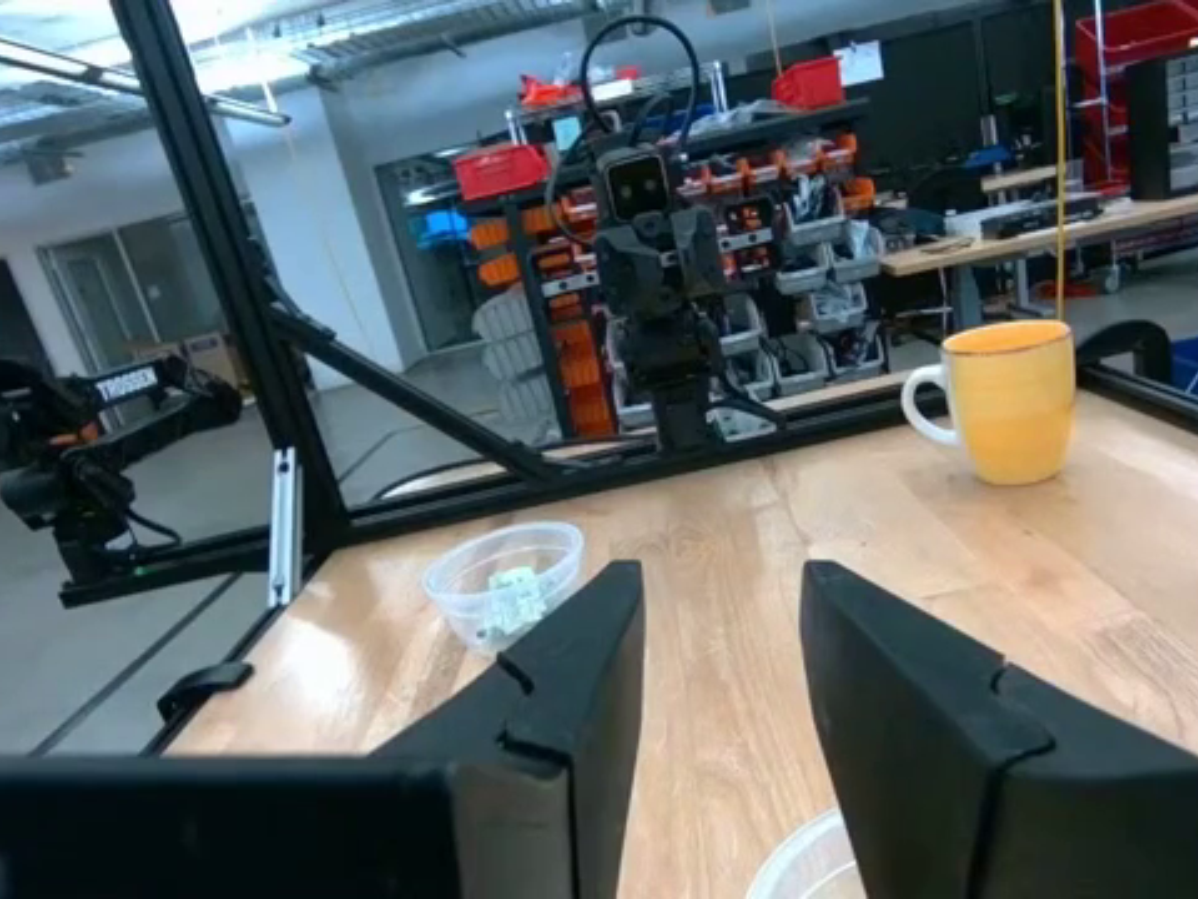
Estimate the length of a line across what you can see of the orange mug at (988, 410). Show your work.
Physical span ≈ 11.0 cm
Edge pixels: (988, 328), (988, 480)
Span in the image = 480 - 328 = 152 px
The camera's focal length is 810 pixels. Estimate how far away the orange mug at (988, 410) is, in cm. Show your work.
Depth = focal length × physical span / span in the image = 810 × 11.0 / 152 = 58.6 cm
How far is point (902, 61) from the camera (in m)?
3.796
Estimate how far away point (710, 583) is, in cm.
53.4
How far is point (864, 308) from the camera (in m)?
2.140
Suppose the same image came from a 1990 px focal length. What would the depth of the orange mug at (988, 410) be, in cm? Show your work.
Depth = focal length × physical span / span in the image = 1990 × 11.0 / 152 = 144.0 cm
